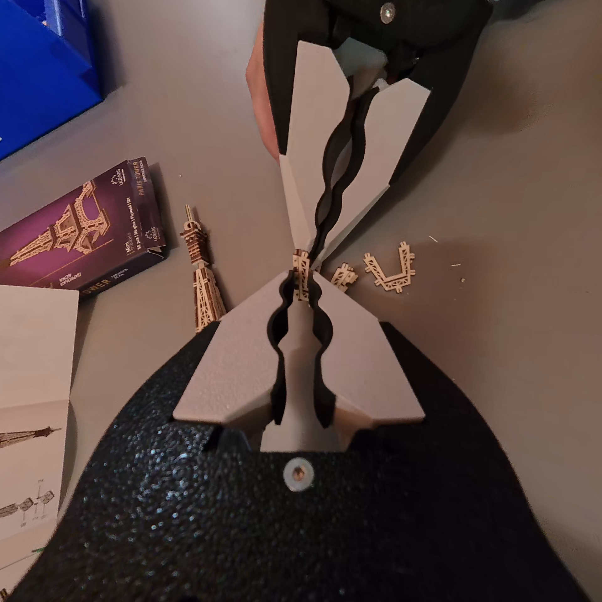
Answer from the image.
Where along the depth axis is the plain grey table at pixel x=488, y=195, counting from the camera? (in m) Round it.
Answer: 0.16
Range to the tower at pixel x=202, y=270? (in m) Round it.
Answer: 0.18
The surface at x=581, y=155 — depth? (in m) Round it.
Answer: 0.15
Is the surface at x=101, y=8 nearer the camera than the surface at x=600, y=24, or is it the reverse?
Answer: surface at x=600, y=24
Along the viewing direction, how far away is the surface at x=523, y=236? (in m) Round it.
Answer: 0.15
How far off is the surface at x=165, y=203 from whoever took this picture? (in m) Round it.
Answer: 0.22
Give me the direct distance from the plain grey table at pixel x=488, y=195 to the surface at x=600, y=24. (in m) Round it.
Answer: 0.13
